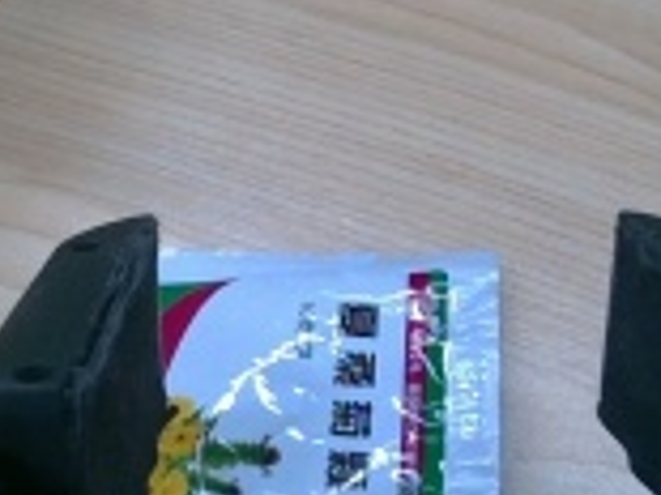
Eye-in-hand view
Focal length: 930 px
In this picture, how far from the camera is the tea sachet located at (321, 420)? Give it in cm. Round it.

I'd say 16 cm.

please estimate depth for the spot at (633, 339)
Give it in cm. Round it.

It's roughly 9 cm from the lens.

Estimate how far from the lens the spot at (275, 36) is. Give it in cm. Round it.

The spot at (275, 36) sits about 23 cm away.

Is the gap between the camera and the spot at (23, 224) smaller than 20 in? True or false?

true

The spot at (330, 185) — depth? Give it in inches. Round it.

8 in or so.

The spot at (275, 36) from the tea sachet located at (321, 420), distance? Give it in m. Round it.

Just about 0.11 m.

